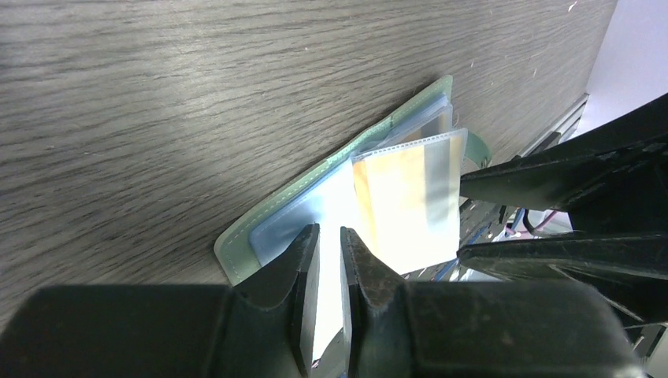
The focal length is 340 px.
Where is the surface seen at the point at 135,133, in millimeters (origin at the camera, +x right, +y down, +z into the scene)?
(-52, -15, 89)

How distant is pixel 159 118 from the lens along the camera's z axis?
92 millimetres

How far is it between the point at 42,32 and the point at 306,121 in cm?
8.0

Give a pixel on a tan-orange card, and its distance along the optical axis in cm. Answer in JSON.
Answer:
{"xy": [393, 198], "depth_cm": 16.9}

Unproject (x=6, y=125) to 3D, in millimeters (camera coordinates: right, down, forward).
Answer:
(-69, -14, 71)

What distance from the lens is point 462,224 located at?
332mm

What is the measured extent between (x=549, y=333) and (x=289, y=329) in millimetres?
46

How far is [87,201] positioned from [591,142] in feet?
0.64

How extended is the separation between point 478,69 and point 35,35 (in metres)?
0.24

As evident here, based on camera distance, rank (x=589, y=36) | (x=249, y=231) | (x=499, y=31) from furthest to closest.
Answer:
(x=589, y=36) > (x=499, y=31) > (x=249, y=231)

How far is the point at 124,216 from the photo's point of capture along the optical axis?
0.09 meters

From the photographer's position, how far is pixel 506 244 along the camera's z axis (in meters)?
0.15

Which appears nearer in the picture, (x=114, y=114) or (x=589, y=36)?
(x=114, y=114)

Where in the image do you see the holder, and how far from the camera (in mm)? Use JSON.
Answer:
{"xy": [316, 187], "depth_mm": 148}

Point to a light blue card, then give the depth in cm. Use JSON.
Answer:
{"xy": [287, 226], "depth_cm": 14.3}

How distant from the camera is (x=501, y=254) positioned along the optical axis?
0.15 metres

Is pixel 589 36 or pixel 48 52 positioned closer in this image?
pixel 48 52

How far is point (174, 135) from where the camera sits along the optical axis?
0.10 m

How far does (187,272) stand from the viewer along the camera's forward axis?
11.7 centimetres

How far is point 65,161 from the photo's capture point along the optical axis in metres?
0.08
